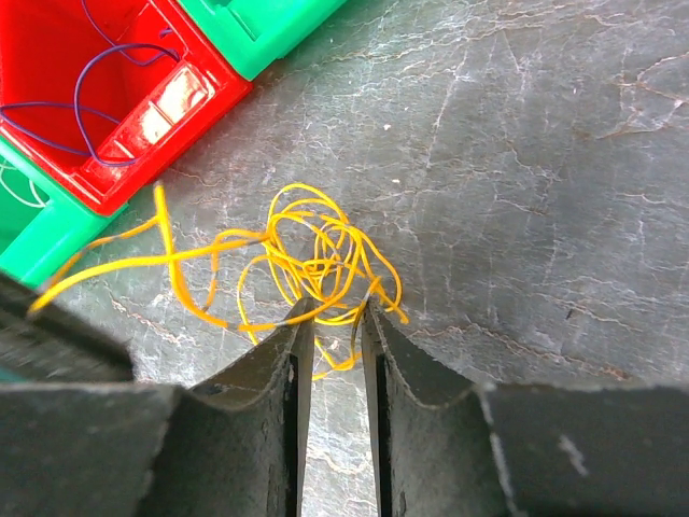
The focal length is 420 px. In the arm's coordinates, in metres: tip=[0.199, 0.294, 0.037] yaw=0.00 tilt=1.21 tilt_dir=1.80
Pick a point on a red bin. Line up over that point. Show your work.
Red bin: at (166, 102)
Going straight down, the gripper lands at: (370, 317)
Error right in the picture ≈ -0.085 m
Error up in the picture ≈ 0.107 m
Picture right, in the arm's axes = (cos(yaw), sin(yaw)) = (cos(0.00), sin(0.00)) = (1.000, 0.000)
Picture up, in the arm's axes = (-sin(yaw), cos(yaw)) = (0.000, 1.000)
Move = error right · picture right + error up · picture up = -0.085 · (1.000, 0.000) + 0.107 · (0.000, 1.000) = (-0.085, 0.107) m
Target = tip + move = (0.199, 0.294) + (-0.085, 0.107) = (0.114, 0.401) m
Distance to move = √((-0.085)² + 0.107²) = 0.137 m
Lined up before moving (within 0.02 m)? 0.137 ≥ 0.02, so no
